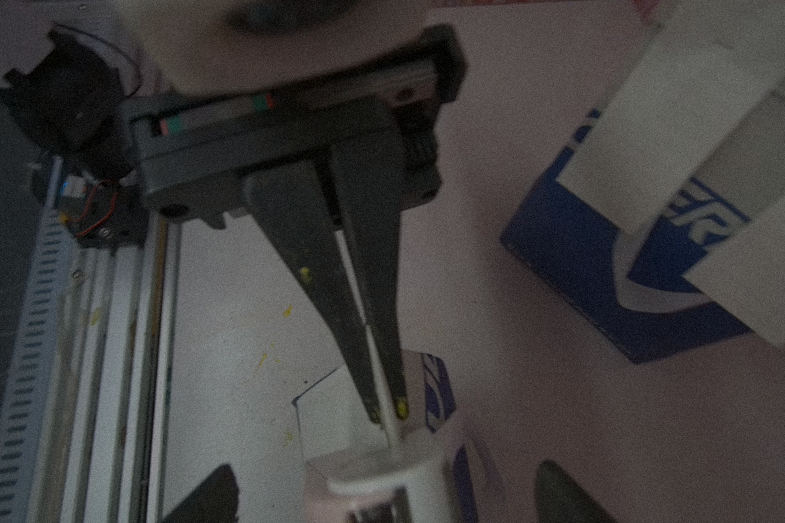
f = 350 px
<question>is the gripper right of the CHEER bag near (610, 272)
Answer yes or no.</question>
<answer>No</answer>
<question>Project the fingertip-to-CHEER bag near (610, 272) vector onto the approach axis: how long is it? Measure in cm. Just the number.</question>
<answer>23.9</answer>
